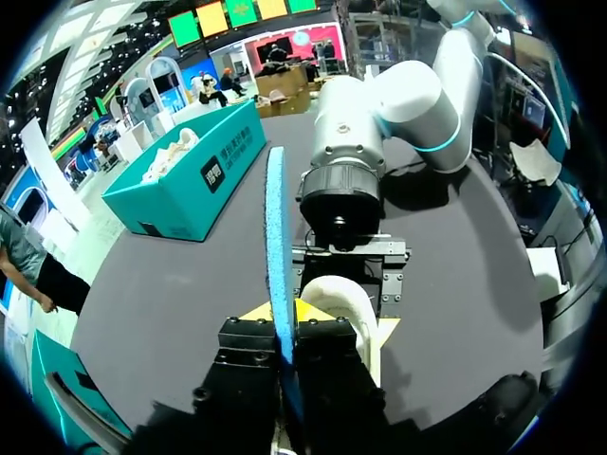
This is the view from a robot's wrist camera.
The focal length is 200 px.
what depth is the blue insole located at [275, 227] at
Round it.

8 centimetres

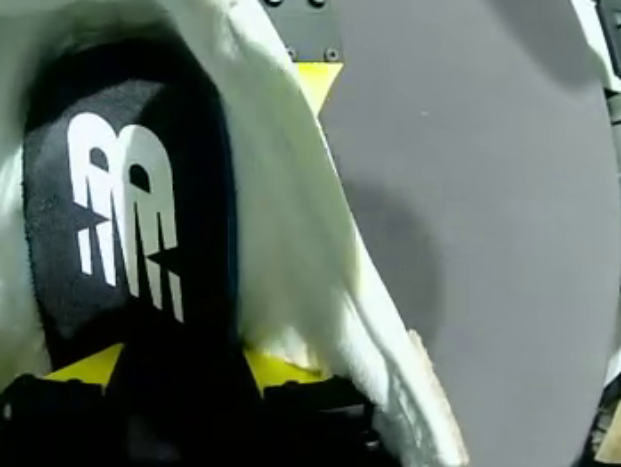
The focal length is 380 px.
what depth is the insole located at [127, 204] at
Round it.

9 centimetres

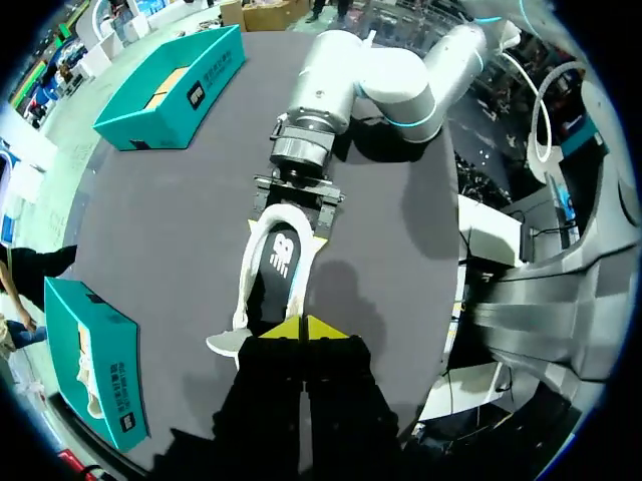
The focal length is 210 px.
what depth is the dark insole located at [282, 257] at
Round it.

30 centimetres

